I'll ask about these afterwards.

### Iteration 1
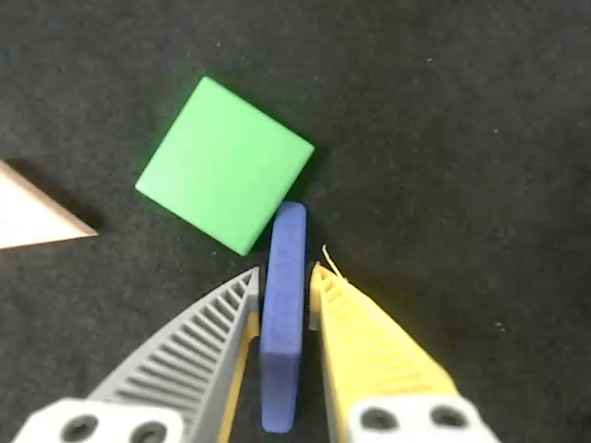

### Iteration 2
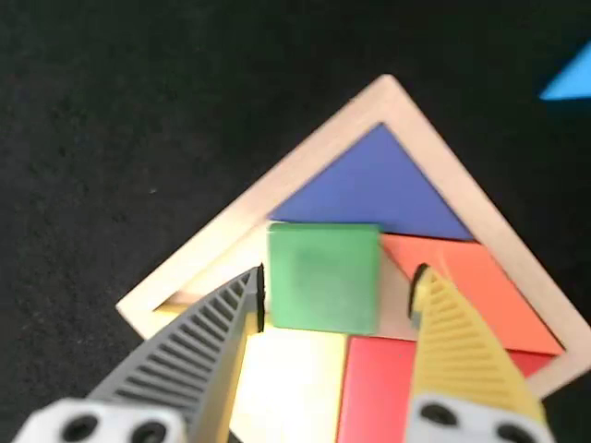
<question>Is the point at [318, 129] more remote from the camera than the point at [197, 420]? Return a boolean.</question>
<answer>True</answer>
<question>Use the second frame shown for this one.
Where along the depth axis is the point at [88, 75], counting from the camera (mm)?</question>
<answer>Approximately 141 mm</answer>
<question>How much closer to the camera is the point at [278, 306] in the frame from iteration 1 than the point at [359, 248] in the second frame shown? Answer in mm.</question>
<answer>38 mm</answer>
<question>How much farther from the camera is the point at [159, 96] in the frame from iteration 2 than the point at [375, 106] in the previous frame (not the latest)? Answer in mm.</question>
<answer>33 mm</answer>
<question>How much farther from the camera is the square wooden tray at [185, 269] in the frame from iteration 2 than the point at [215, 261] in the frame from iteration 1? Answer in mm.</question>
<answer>35 mm</answer>
